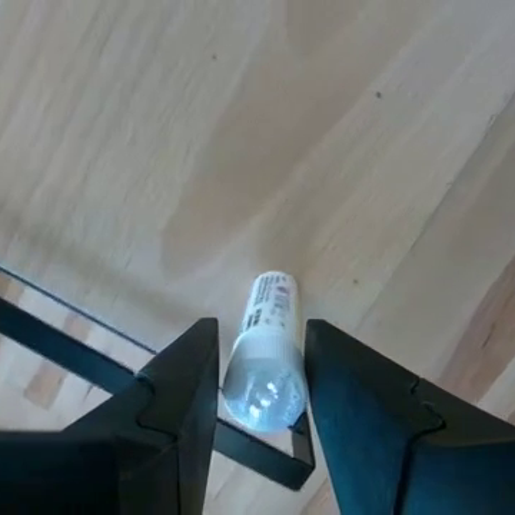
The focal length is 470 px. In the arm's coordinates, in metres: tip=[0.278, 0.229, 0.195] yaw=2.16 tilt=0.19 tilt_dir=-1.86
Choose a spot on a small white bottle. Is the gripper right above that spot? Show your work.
Small white bottle: pixel (263, 388)
Going straight down, the gripper lands at: (270, 342)
Offset right in the image ≈ 0.000 m
Offset up in the image ≈ -0.002 m
Image right, in the arm's axes = (cos(yaw), sin(yaw)) = (cos(2.16), sin(2.16)) = (-0.556, 0.831)
Image up, in the arm's axes = (-sin(yaw), cos(yaw)) = (-0.831, -0.556)
Move = offset right × image right + offset up × image up = 0.000 × (-0.556, 0.831) + (-0.002) × (-0.831, -0.556) = (0.002, 0.001) m
New position = tip + move = (0.278, 0.229) + (0.002, 0.001) = (0.280, 0.230) m
Length of the move = √(0.002² + 0.001²) = 0.002 m
Lined up (within 0.02 m)? 0.002 < 0.02, so yes
